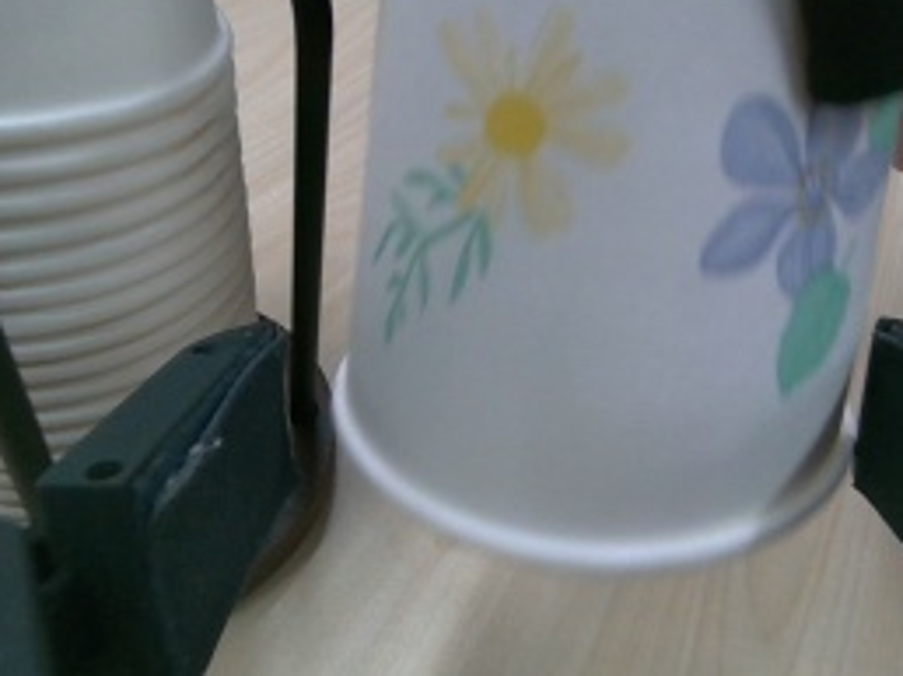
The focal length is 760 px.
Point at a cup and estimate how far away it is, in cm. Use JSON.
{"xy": [621, 218], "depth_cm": 6.8}
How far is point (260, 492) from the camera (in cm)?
8.8
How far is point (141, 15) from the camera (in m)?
0.10
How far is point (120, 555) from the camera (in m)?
0.06
